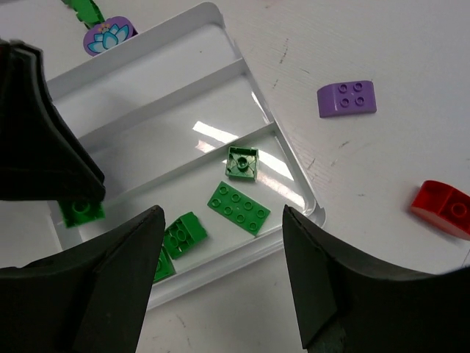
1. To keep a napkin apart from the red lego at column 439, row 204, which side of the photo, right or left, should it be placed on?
Left
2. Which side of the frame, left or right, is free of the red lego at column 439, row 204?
Left
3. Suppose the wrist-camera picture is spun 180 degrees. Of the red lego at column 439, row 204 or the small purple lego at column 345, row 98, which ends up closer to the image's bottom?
The small purple lego
